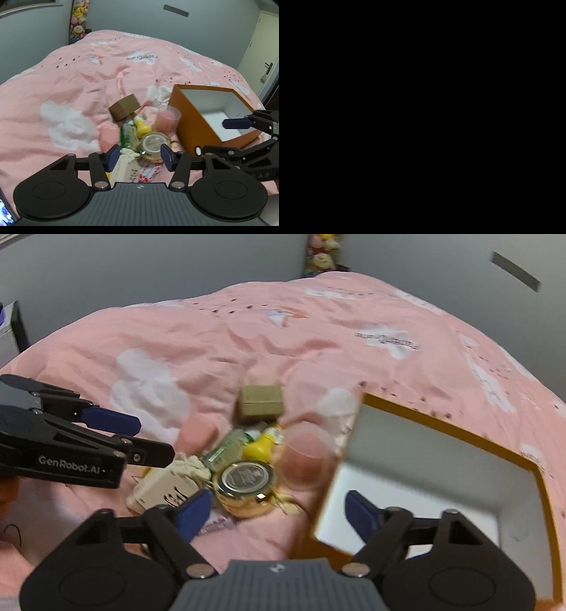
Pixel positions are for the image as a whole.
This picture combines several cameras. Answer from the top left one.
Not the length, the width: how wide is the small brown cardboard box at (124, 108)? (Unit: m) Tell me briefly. Best guess: 0.044 metres.
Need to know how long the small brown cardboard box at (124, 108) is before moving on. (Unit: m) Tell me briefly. Roughly 0.081 metres.
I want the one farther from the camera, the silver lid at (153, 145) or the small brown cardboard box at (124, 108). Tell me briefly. The small brown cardboard box is the more distant one.
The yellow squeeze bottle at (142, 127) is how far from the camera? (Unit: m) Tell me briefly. Its depth is about 0.310 metres.
